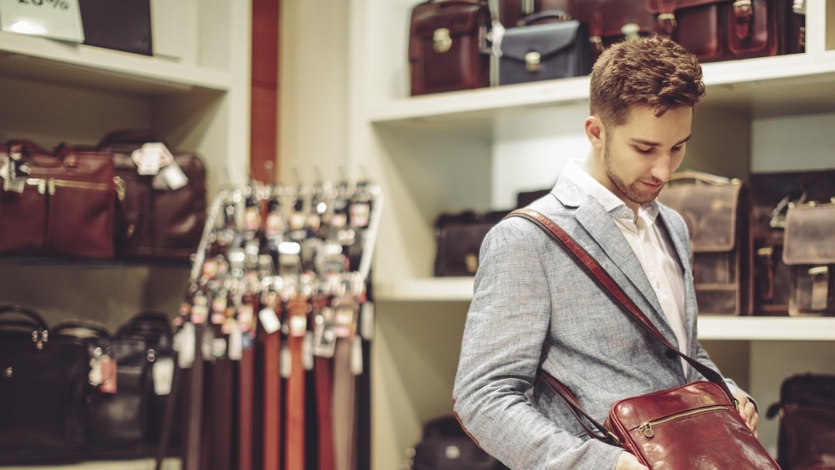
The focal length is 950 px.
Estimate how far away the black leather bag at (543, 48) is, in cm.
292.6
